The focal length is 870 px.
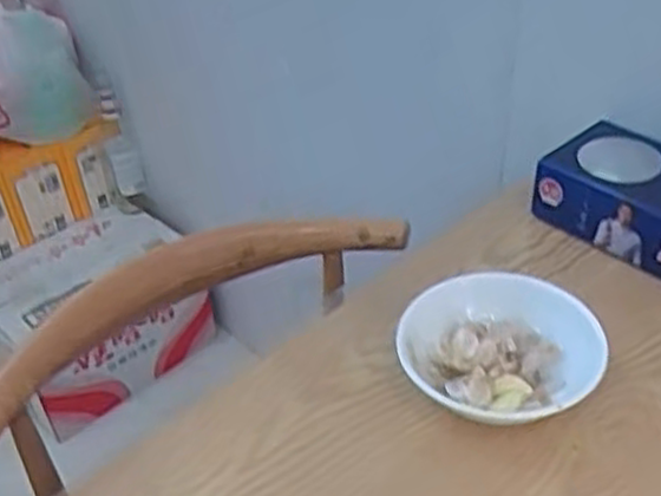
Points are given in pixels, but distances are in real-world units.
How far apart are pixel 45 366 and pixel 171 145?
1017 millimetres

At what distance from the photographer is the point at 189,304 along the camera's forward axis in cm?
155.3

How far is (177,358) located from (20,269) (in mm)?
328

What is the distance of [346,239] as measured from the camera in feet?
2.866

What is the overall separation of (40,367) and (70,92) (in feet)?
2.588

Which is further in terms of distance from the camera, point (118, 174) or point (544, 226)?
point (118, 174)

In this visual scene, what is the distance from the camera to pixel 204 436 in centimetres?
63.5

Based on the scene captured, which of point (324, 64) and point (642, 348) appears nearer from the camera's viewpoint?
point (642, 348)

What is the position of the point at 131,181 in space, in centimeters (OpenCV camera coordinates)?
(-37.8, -12.6, 164.3)

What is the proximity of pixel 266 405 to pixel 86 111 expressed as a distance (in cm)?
96.8

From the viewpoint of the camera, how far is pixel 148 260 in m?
0.810

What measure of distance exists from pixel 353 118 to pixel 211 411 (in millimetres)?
1164

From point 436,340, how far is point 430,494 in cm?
12.5

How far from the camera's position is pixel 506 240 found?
2.604 feet

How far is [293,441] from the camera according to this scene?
2.066 ft

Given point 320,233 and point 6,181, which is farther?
point 6,181

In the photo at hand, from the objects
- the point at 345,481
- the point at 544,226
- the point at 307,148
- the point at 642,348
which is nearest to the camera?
the point at 345,481

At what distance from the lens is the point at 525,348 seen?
66.5 cm

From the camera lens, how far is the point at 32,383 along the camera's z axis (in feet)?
2.468

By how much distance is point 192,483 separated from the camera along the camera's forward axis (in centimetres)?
60.1

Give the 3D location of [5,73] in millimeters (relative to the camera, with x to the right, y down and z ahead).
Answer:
(-517, -276, 1381)

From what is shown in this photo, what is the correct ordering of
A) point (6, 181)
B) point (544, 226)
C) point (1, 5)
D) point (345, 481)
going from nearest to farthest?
point (345, 481), point (544, 226), point (1, 5), point (6, 181)

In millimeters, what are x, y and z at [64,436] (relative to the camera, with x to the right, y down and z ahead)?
(-476, 336, 1525)
